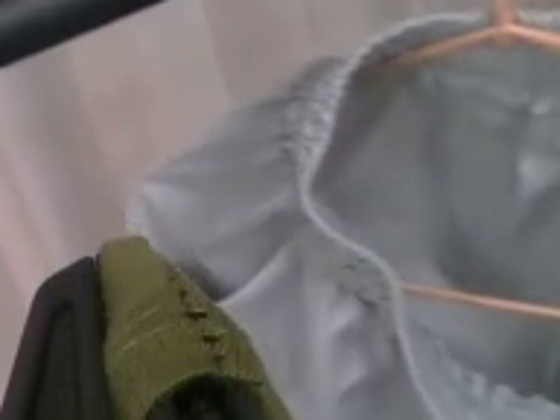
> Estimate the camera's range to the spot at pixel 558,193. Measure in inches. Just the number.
15.9
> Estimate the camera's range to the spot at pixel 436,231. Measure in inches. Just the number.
17.7
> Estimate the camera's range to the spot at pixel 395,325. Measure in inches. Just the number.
17.1
